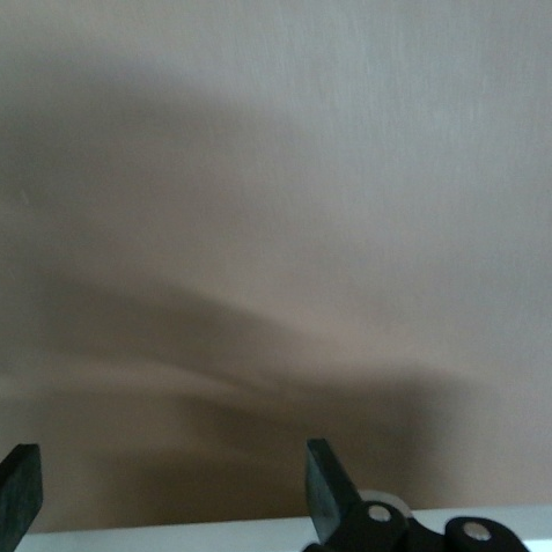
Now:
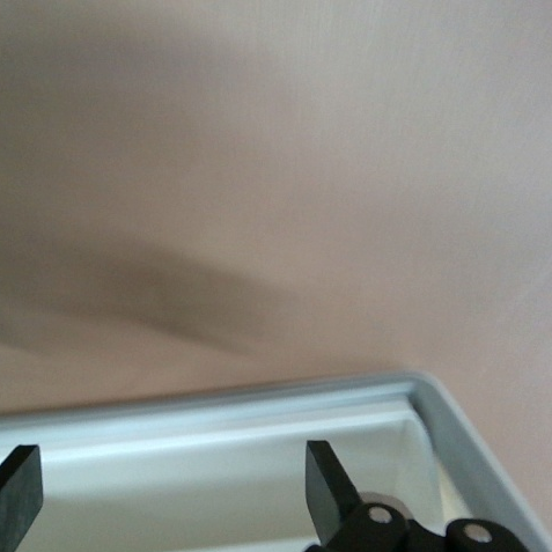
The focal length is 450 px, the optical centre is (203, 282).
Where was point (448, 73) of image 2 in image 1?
[523, 272]
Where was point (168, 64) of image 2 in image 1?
[273, 259]
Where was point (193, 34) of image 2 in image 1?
[298, 237]
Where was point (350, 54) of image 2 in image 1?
[435, 256]
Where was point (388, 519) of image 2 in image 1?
on the gripper
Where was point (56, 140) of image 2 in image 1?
[165, 314]
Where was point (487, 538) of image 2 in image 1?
on the gripper
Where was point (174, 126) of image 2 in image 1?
[272, 307]
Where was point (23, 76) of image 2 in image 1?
[145, 265]
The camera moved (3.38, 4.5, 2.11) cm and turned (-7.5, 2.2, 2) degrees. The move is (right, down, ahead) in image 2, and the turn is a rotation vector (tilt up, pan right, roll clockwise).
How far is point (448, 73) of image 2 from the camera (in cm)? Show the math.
In image 1: (523, 272)
Lens distortion: small
Corrected for the turn = (523, 272) rotated by (7.5, -2.2, -2) degrees = (500, 203)
Parallax in y = 203 - 73 = 130 px
Pixels from centre = 203 - 282 = -79 px
Depth = (focal length * move down - pixels from centre * move ahead) / parallax = (450 * 4.5 - (-79) * 2.11) / 130 = (2025 - (-166.69)) / 130 = 2191.69 / 130 = 16.9 cm
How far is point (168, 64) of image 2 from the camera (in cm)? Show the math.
In image 1: (273, 259)
Lens distortion: small
Corrected for the turn = (273, 259) rotated by (7.5, -2.2, -2) degrees = (254, 197)
Parallax in y = 197 - 64 = 133 px
Pixels from centre = 197 - 282 = -85 px
Depth = (focal length * move down - pixels from centre * move ahead) / parallax = (450 * 4.5 - (-85) * 2.11) / 133 = (2025 - (-179.35)) / 133 = 2204.35 / 133 = 16.6 cm
